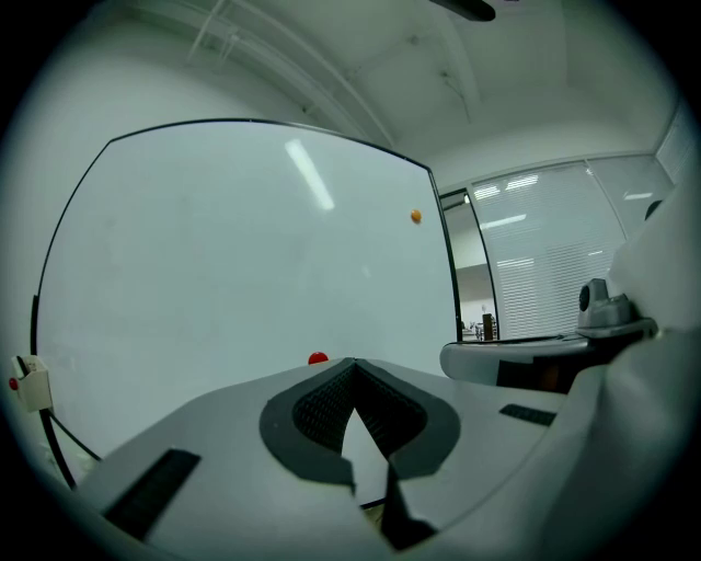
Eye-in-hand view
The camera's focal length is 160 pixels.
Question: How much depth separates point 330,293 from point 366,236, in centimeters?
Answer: Approx. 5.0 cm

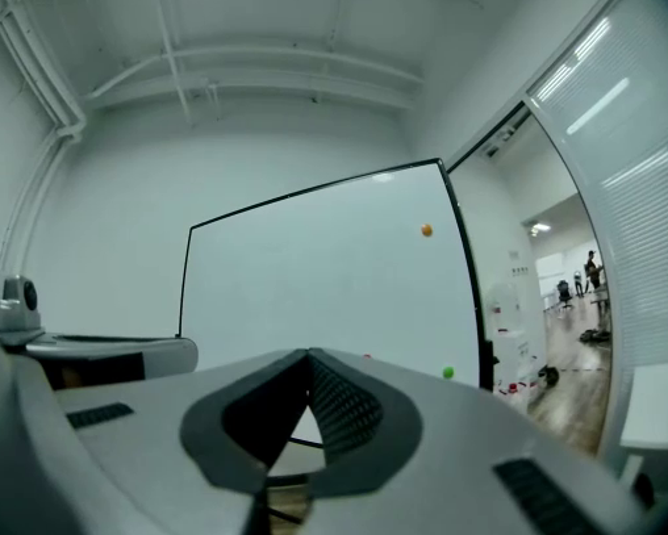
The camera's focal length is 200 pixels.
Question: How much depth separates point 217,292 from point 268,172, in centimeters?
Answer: Approx. 72.4 cm

